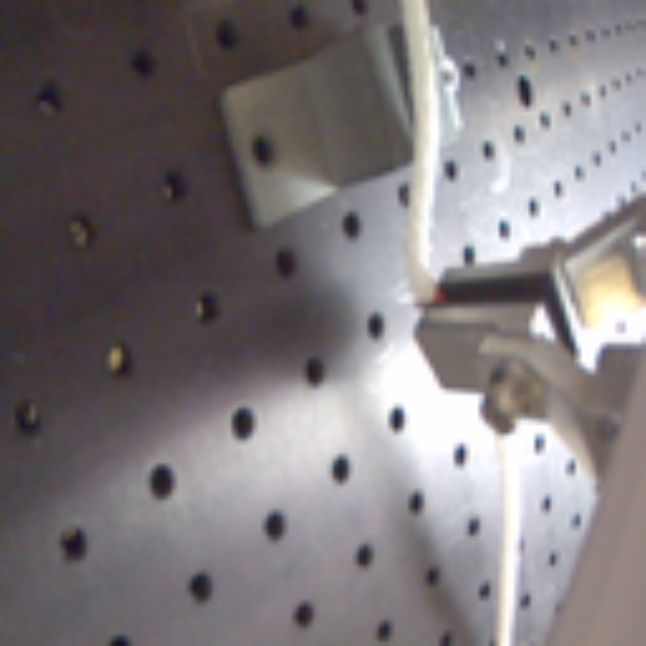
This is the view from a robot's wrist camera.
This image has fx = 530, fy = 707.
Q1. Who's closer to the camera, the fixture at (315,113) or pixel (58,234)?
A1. pixel (58,234)

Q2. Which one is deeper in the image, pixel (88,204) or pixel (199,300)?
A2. pixel (199,300)

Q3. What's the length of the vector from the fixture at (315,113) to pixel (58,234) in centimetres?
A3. approximately 7.4 centimeters

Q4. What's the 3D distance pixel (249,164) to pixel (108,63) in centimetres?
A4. approximately 4.1 centimeters

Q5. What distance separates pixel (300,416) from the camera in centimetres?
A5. approximately 14.7 centimeters

